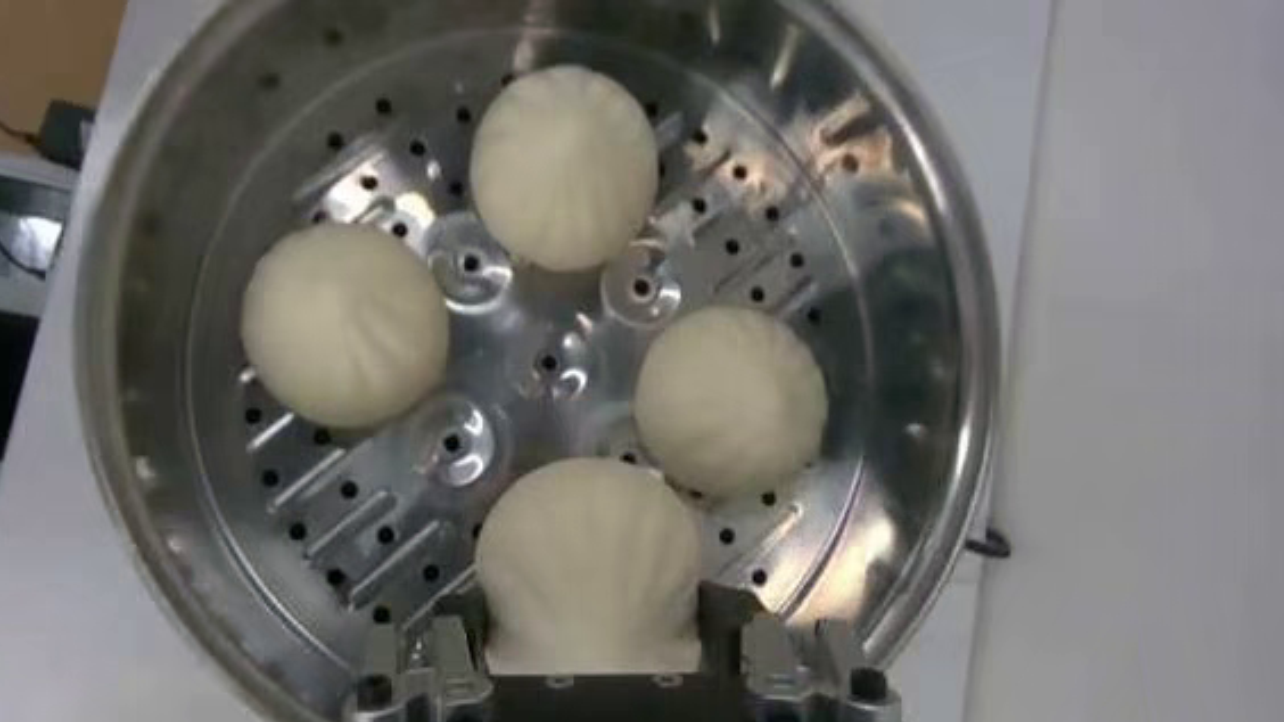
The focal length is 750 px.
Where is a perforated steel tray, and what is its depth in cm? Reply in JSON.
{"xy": [397, 468], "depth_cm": 29.8}
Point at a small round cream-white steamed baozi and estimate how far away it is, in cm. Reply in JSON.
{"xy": [588, 570], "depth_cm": 22.9}
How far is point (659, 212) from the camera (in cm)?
31.2
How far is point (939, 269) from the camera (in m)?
0.263
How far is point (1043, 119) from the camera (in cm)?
51.3
